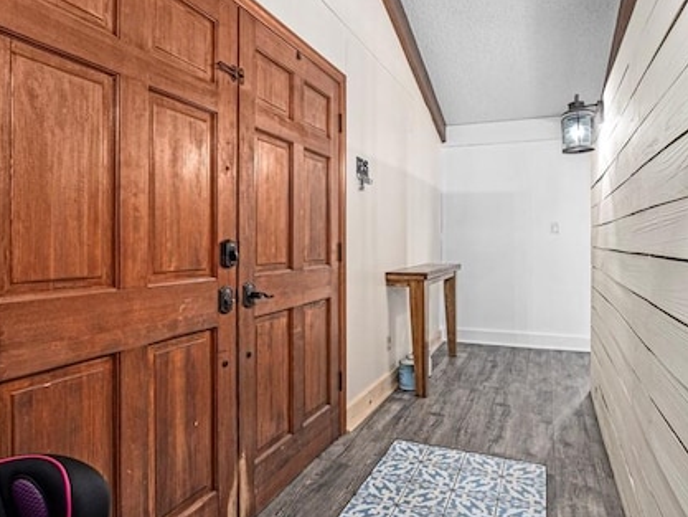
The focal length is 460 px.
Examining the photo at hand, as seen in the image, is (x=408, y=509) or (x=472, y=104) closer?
(x=408, y=509)

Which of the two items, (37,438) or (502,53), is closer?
(37,438)

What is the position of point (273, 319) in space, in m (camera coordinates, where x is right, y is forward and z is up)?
(-0.31, 2.09, -0.27)

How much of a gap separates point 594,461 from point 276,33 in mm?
2564

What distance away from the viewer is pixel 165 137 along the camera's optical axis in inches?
59.6

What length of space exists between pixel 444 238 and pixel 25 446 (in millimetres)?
4382

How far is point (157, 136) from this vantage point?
148 centimetres

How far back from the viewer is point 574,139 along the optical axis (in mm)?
3643

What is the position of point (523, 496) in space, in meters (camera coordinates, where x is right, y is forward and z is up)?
(0.80, 2.02, -1.04)

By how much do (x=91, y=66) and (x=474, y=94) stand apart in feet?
12.5

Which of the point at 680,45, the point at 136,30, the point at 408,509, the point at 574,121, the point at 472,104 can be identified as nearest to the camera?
the point at 680,45

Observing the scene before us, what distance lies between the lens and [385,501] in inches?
79.7

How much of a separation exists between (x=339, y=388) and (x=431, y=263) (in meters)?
2.07

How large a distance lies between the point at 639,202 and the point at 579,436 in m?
1.62

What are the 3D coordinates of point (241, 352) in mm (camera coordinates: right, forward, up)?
(-394, 1874, -367)

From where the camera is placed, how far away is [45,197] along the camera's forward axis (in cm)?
120

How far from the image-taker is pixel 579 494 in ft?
6.61

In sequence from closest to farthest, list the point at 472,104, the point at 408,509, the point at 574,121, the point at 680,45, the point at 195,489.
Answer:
the point at 680,45 → the point at 195,489 → the point at 408,509 → the point at 574,121 → the point at 472,104

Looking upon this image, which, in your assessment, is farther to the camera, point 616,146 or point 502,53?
point 502,53

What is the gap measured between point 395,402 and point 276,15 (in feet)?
8.10

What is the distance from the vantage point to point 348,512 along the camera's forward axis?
76.7 inches

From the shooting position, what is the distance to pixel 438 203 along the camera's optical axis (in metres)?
4.92

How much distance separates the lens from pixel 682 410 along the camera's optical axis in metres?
1.11
